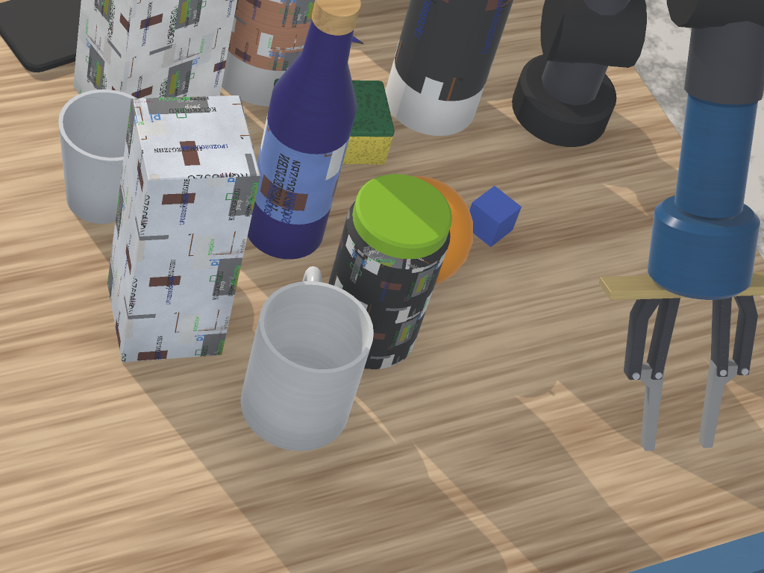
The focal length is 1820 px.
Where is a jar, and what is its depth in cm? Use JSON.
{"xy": [393, 259], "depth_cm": 120.7}
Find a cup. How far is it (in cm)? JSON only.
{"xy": [98, 136], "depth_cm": 133.7}
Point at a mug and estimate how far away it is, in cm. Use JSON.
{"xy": [312, 341], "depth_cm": 126.9}
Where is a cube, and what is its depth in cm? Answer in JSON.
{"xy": [493, 215], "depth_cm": 138.2}
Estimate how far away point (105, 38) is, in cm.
134.0
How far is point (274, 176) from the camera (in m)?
1.29
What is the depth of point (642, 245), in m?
1.43
